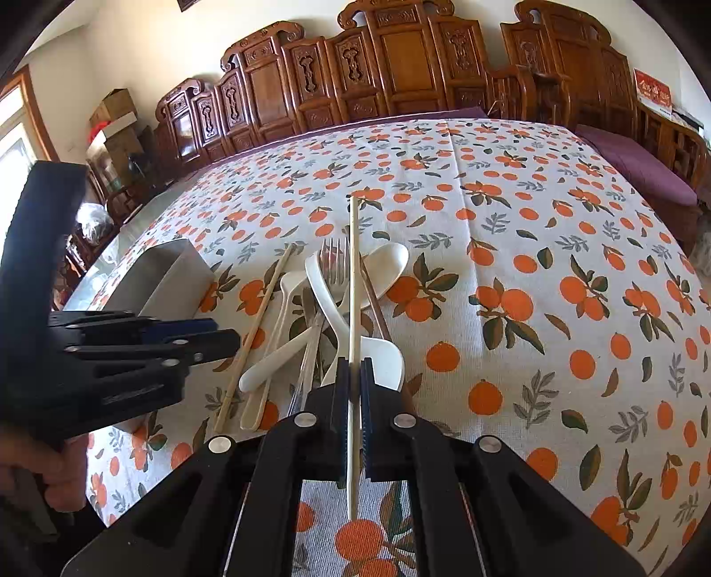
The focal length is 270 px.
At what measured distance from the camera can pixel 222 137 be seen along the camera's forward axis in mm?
1269

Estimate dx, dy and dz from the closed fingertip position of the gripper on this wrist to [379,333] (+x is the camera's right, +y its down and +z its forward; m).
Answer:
(0.016, -0.014, 0.052)

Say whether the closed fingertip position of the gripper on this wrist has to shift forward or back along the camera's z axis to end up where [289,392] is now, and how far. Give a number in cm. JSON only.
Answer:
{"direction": "forward", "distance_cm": 4.0}

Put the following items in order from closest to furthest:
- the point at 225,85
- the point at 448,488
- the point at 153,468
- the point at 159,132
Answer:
the point at 448,488 → the point at 153,468 → the point at 225,85 → the point at 159,132

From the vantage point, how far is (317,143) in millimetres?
535

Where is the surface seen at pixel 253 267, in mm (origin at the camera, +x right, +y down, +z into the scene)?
(-106, -34, 272)

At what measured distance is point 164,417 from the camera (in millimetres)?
174

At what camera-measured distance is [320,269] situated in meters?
0.207

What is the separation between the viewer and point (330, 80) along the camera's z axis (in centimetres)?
96.0

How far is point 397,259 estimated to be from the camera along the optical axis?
0.653 feet

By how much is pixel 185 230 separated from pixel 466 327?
0.481 m

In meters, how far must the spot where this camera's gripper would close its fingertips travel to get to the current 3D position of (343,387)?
0.033

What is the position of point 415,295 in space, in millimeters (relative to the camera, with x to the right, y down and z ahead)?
(45, -3, 195)

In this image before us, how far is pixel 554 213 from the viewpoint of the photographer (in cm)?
21.6

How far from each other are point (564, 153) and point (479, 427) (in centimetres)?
45.5

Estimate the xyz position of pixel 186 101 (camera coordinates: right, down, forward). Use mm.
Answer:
(-1052, -1250, 1137)

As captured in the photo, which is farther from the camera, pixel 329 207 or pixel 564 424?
pixel 329 207

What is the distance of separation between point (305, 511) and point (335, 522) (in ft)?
0.058

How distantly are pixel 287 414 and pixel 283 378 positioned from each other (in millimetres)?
27

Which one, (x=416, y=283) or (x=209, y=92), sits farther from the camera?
(x=209, y=92)

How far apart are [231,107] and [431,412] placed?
5.518 feet

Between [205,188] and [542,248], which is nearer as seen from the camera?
[542,248]

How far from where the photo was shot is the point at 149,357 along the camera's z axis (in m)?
0.097

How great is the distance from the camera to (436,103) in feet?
2.991

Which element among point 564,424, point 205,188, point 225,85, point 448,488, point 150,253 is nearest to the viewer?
point 448,488

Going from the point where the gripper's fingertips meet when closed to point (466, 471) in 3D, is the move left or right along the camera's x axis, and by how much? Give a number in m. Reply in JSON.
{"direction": "right", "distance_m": 0.031}

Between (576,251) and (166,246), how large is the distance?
0.436 meters
